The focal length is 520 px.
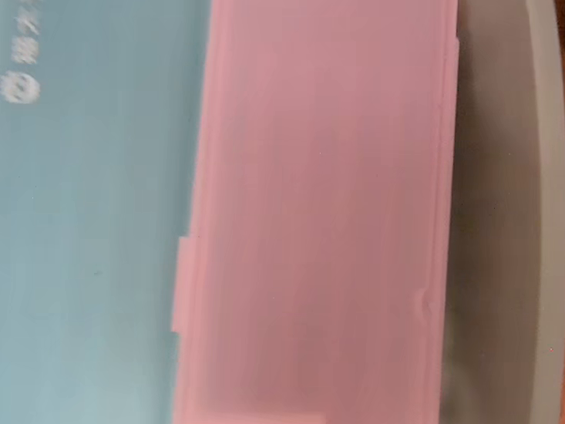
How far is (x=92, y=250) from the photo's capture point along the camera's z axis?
175 mm

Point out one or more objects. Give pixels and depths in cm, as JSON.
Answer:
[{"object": "teal case", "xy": [65, 268], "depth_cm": 17.6}, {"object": "storage box", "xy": [543, 268], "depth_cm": 12.7}, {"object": "pink pencil case", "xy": [320, 221], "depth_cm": 15.2}]

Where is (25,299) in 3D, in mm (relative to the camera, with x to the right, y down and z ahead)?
(-79, 27, 176)

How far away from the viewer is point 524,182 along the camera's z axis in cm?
13.8

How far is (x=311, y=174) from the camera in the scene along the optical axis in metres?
0.155

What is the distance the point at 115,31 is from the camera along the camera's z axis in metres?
0.183

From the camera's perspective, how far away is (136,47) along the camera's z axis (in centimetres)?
18.2

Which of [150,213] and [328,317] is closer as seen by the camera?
[328,317]

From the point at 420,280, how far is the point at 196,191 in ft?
0.228

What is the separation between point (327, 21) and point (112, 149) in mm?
77

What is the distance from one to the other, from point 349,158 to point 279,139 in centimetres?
2.1

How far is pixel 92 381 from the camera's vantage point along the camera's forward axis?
0.552ft

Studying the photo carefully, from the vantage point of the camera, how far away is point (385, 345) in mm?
142

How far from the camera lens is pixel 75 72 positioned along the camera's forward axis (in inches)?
7.23

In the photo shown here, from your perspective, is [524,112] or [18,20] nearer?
[524,112]

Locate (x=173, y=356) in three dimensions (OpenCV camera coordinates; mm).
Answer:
(-32, 42, 165)

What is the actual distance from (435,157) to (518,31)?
3.9cm
